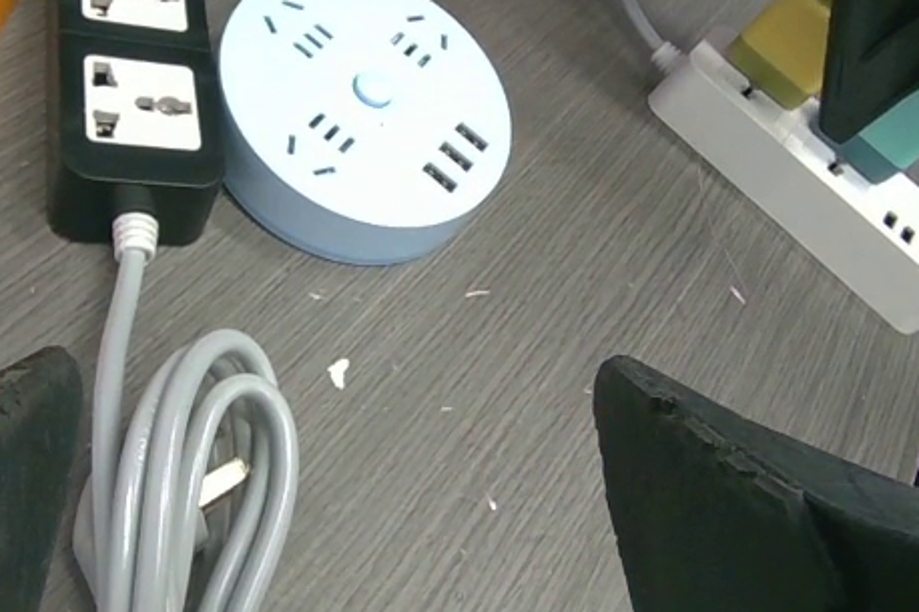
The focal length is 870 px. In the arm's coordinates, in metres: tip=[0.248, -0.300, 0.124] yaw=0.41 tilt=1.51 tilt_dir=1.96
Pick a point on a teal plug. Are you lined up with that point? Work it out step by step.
Teal plug: pixel (909, 131)
Going straight down, the gripper lands at: (236, 523)
Gap right in the image ≈ 0.260 m
Gap up in the image ≈ 0.182 m
Image right, in the arm's axes = (cos(yaw), sin(yaw)) = (cos(0.41), sin(0.41)) = (0.917, 0.399)
Image up, in the arm's axes = (-sin(yaw), cos(yaw)) = (-0.399, 0.917)
Move = gap right * image right + gap up * image up = 0.260 * (0.917, 0.399) + 0.182 * (-0.399, 0.917) = (0.166, 0.271) m
Target = tip + move = (0.248, -0.300) + (0.166, 0.271) = (0.414, -0.029) m
Length of the move = sqrt(0.166^2 + 0.271^2) = 0.318 m
Lined up (within 0.02 m)? 0.318 >= 0.02, so no
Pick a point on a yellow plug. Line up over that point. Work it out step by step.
Yellow plug: pixel (779, 43)
Going straight down, the gripper lands at: (236, 523)
Gap right in the image ≈ 0.209 m
Gap up in the image ≈ 0.221 m
Image right, in the arm's axes = (cos(yaw), sin(yaw)) = (cos(0.41), sin(0.41)) = (0.917, 0.399)
Image up, in the arm's axes = (-sin(yaw), cos(yaw)) = (-0.399, 0.917)
Move = gap right * image right + gap up * image up = 0.209 * (0.917, 0.399) + 0.221 * (-0.399, 0.917) = (0.103, 0.286) m
Target = tip + move = (0.248, -0.300) + (0.103, 0.286) = (0.351, -0.014) m
Length of the move = sqrt(0.103^2 + 0.286^2) = 0.304 m
Already lined up (within 0.02 m)? 0.304 >= 0.02, so no
